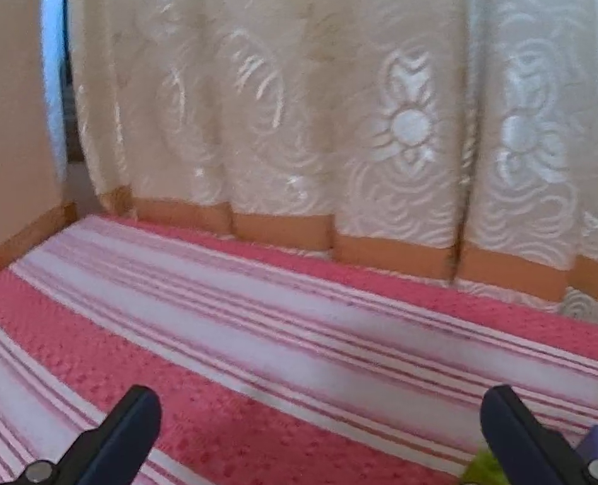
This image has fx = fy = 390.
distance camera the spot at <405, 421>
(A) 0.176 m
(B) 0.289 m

(A)

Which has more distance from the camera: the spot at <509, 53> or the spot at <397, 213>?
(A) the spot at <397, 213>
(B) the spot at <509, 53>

(A)

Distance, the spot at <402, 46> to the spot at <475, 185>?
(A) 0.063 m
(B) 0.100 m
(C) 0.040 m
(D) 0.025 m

(B)

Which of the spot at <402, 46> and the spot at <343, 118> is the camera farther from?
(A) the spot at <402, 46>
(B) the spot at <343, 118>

(B)

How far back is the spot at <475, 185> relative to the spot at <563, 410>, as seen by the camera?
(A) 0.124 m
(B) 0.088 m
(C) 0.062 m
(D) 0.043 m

(C)

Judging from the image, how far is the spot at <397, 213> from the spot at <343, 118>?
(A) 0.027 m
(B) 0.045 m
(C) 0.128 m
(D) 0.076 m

(D)

